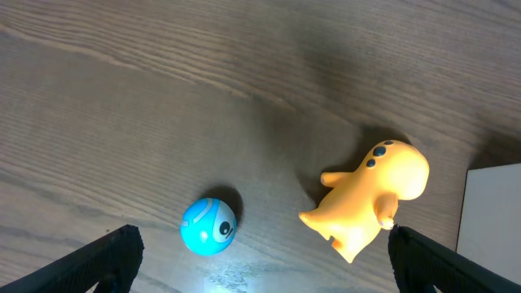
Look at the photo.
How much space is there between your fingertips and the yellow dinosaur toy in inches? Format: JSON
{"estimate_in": 7.4}
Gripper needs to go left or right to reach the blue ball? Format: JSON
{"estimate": "left"}
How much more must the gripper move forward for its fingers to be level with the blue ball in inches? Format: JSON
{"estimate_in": 5.1}
